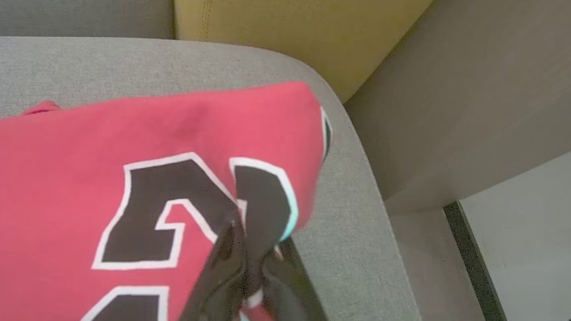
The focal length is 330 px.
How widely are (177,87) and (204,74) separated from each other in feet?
0.113

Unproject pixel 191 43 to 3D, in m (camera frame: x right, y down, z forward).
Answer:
(-0.094, -0.117, 0.328)

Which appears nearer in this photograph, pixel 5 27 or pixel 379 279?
pixel 379 279

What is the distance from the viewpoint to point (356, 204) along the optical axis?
0.289 m

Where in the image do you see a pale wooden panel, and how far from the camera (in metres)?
[518, 62], 0.382 metres

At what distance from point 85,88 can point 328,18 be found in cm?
26.5

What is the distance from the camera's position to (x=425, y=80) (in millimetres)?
496

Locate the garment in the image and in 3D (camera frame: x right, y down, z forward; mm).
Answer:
(25, 193), at (-156, 19, 176)

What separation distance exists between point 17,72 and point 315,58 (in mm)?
319

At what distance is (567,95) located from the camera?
1.145ft

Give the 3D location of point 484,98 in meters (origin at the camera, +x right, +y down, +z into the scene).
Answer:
(0.238, -0.073, 0.423)

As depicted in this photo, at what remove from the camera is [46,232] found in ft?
0.542

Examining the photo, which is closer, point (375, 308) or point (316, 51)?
point (375, 308)

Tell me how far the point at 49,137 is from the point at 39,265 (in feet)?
0.270

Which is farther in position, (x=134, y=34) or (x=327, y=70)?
(x=327, y=70)

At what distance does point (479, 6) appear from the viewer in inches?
16.40

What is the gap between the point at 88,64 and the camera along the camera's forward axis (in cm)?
26.2

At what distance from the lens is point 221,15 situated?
37.5 cm

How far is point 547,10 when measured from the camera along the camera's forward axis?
353 mm
